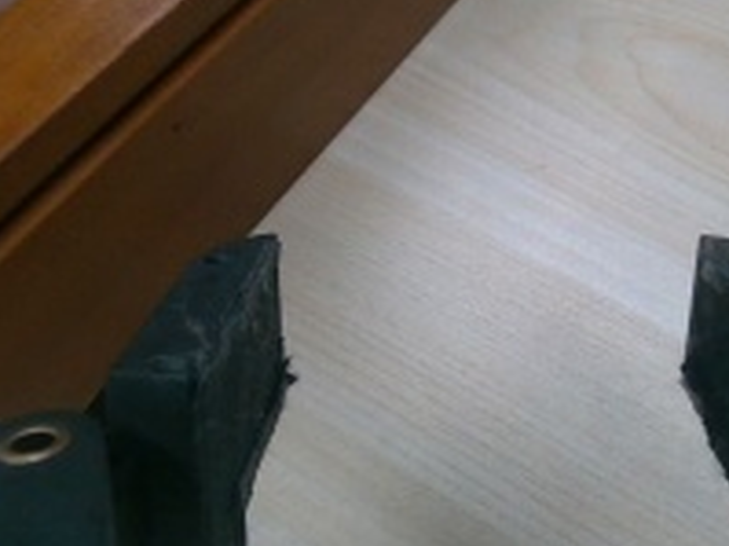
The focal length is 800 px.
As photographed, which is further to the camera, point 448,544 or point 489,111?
point 489,111

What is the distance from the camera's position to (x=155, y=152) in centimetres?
13.4

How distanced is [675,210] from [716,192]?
0.036 ft

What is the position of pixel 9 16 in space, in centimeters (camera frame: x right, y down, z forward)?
(-5.4, -3.9, 12.3)

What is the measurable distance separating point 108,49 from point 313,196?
69 millimetres

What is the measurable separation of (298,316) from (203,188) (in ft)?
0.110

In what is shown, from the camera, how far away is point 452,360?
16.0 cm

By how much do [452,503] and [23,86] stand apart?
0.099m

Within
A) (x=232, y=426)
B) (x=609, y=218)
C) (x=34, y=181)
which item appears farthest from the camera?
(x=609, y=218)

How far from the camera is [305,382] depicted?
160mm

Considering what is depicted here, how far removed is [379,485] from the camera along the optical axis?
0.149m

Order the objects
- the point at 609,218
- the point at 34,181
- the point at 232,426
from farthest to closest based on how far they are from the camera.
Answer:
the point at 609,218
the point at 34,181
the point at 232,426

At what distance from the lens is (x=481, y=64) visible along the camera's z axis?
7.71 inches

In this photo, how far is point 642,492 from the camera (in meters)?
0.144

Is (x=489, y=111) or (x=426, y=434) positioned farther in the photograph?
(x=489, y=111)

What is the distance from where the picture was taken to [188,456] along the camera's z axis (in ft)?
0.231

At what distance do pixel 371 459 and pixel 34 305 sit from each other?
0.065 m

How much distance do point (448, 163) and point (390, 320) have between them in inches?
1.64

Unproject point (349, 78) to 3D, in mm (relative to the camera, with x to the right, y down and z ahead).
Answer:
(-3, -44, 179)

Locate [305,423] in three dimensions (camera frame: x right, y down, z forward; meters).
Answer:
(-0.011, 0.029, 0.156)

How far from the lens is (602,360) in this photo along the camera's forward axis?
15.7 cm

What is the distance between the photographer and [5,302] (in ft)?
0.402

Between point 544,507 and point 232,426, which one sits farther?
point 544,507
